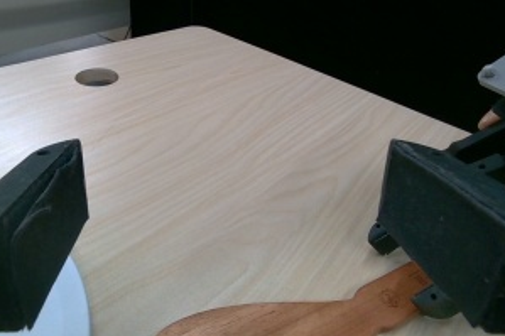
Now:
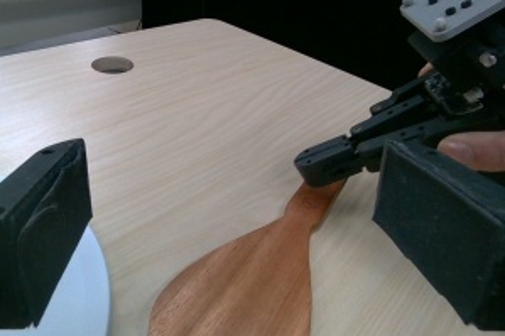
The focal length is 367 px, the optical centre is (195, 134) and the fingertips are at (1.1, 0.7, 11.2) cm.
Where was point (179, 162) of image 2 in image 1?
[166, 179]
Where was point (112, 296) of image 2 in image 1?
[92, 329]
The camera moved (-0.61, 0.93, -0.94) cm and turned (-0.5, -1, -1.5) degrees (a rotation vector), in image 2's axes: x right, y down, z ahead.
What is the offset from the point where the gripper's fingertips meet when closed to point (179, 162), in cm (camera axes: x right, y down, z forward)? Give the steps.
Match in image 1: (166, 179)
Lens distortion: small
Without the rotation = (166, 179) rotated by (0.5, 1, 1.5) degrees = (171, 175)
Disparity in y = 175 - 162 = 13 px
Pixels from centre = 175 - 134 = 41 px
Depth = (focal length * move down - pixels from centre * move ahead) / disparity = (367 * 0.93 - 41 * (-0.94)) / 13 = (341.31 - (-38.54)) / 13 = 379.85 / 13 = 29.2 cm
Right of the camera = (x - centre x) * depth / focal length = (179 - 195) * 29.2 / 367 = -1.3 cm
Down from the camera = (y - centre y) * depth / focal length = (162 - 134) * 29.2 / 367 = 2.2 cm
From the fingertips = (right, down, depth) - fingertips = (-1.3, 2.2, 29.2) - (1.1, 0.7, 11.2) = (-2.4, 1.5, 18.0) cm
Between the fingers? no
